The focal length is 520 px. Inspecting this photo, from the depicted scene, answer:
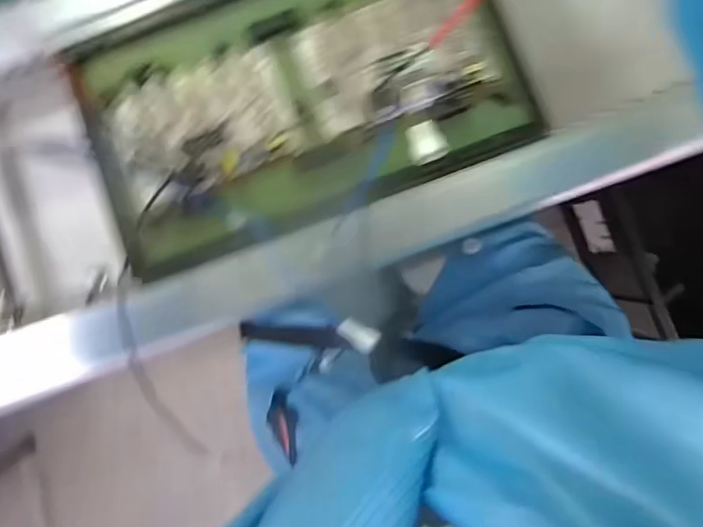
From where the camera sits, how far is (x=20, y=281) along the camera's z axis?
505 mm

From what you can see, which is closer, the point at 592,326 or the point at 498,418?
the point at 498,418

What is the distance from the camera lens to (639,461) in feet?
0.700

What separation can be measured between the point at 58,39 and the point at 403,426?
392mm

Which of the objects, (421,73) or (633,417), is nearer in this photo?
(633,417)

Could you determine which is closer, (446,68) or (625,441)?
(625,441)

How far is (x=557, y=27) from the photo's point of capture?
0.460m

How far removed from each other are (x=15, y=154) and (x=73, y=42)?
181mm

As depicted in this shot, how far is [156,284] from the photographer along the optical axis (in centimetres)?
40.7

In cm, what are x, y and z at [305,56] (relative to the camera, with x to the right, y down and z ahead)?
(-3.6, -16.3, 39.9)

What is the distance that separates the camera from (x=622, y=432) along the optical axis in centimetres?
22.6

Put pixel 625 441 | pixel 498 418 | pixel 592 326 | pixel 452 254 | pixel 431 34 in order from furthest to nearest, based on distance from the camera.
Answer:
pixel 452 254
pixel 592 326
pixel 431 34
pixel 498 418
pixel 625 441

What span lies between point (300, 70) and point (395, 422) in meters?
0.270

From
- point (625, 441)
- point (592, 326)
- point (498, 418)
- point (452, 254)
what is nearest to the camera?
point (625, 441)

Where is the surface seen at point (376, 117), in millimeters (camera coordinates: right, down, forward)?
(20, -113, 394)

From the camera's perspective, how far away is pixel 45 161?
1.773 ft

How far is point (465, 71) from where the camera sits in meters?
0.385

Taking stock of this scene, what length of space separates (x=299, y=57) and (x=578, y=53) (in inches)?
10.09

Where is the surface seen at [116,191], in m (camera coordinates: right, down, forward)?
(-0.184, -0.057, 0.405)

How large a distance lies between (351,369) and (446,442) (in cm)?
28.2

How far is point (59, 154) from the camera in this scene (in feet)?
1.798

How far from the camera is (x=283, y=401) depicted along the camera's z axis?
0.571m
